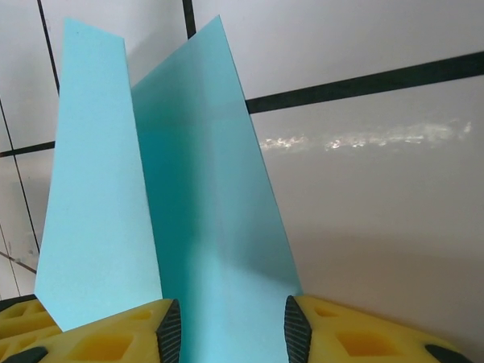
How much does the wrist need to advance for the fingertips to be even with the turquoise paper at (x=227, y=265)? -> 19 mm
